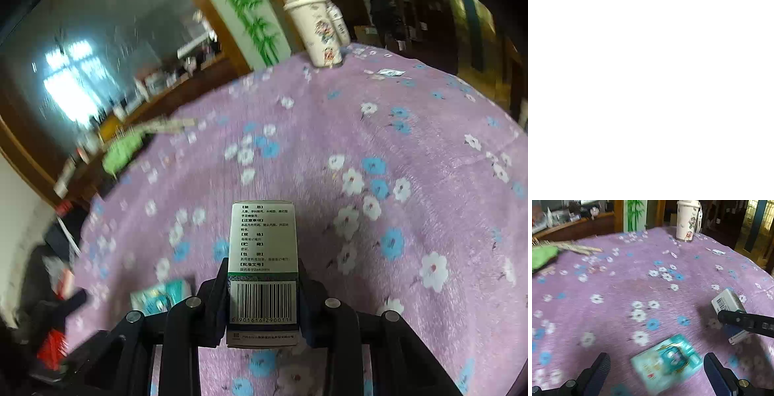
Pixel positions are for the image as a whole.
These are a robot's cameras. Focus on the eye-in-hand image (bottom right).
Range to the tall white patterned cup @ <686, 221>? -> 47.8 centimeters
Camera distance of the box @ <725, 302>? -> 18.8 centimeters
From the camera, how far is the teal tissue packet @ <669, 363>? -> 15.2 centimeters
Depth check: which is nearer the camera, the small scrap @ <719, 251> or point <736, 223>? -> the small scrap @ <719, 251>
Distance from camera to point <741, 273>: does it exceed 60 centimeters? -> no
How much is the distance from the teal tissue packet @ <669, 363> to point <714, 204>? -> 338.3 centimeters
